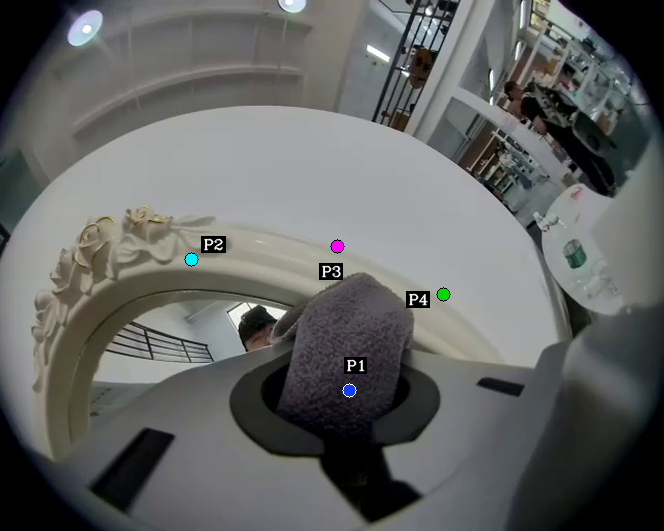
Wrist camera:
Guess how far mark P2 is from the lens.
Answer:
around 0.088 m
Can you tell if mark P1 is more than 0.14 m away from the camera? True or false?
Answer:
false
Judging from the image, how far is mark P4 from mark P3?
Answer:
around 0.101 m
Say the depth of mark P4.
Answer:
around 0.119 m
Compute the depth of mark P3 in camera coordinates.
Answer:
around 0.118 m
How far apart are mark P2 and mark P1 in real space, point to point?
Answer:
around 0.126 m
